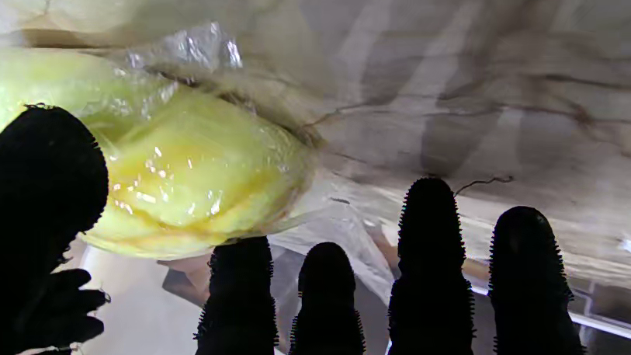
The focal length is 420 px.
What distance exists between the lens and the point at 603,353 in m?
0.475

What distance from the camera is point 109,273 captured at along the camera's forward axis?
1.038 m

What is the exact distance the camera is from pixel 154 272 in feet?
3.140

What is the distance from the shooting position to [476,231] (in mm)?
231

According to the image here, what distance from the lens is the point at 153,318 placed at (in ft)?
2.953

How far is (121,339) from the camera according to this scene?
928 millimetres

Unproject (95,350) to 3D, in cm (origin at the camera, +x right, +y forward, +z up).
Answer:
(-48.1, 95.6, -38.0)

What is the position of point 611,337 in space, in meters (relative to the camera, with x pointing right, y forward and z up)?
(0.347, 0.476, -0.187)

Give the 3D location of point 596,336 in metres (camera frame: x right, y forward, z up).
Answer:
(0.334, 0.484, -0.189)

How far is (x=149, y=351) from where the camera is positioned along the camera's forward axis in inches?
34.14

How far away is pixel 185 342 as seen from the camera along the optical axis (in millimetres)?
827

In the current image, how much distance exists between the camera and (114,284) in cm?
101.2
